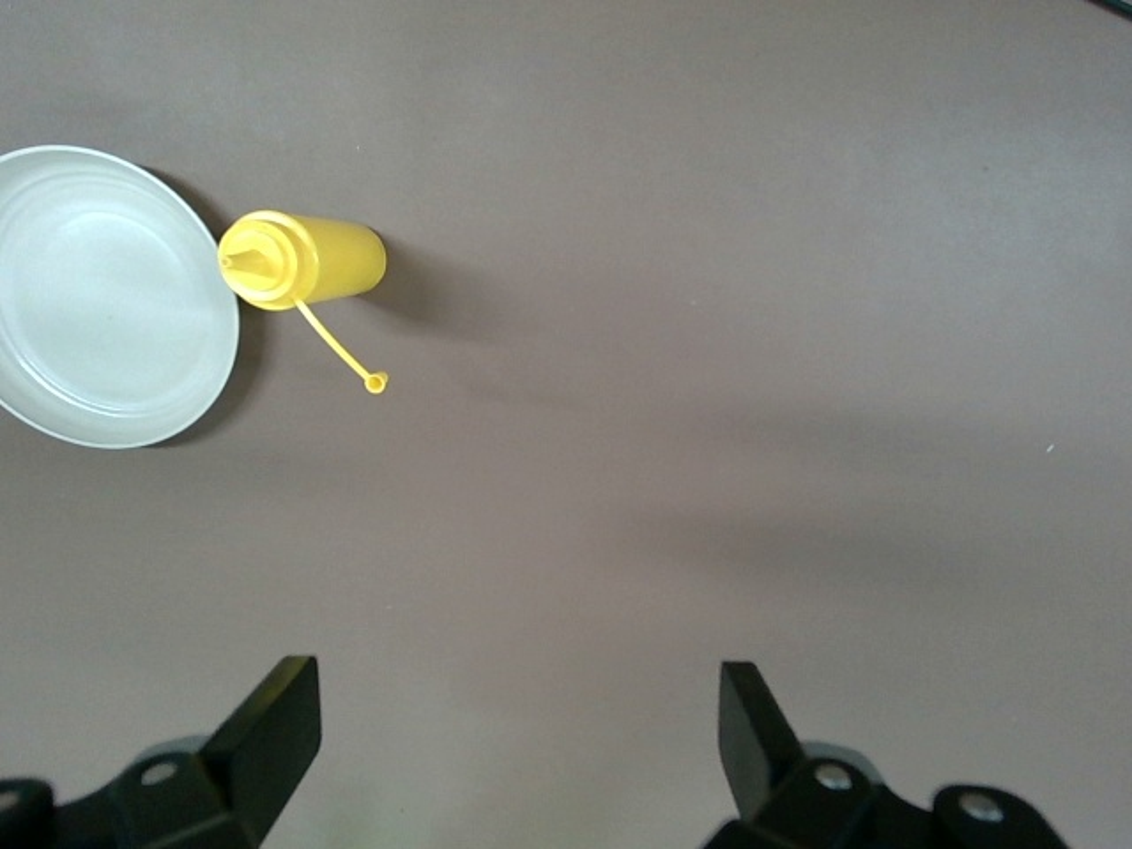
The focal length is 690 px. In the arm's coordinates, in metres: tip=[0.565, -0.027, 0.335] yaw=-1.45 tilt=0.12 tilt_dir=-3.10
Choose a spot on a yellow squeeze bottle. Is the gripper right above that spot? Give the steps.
Yellow squeeze bottle: pixel (285, 260)
Where the gripper would land: (554, 402)
Offset right in the picture ~ -0.123 m
Offset up in the picture ~ 0.099 m
Picture right, in the arm's axes = (cos(yaw), sin(yaw)) = (cos(-1.45), sin(-1.45)) = (0.121, -0.993)
Picture up, in the arm's axes = (-sin(yaw), cos(yaw)) = (0.993, 0.121)
Move = offset right * picture right + offset up * picture up = -0.123 * (0.121, -0.993) + 0.099 * (0.993, 0.121) = (0.083, 0.134) m
New position = tip + move = (0.565, -0.027) + (0.083, 0.134) = (0.648, 0.107) m
Distance to move = sqrt(0.083**2 + 0.134**2) = 0.158 m
Lined up (within 0.02 m)? 0.158 >= 0.02, so no
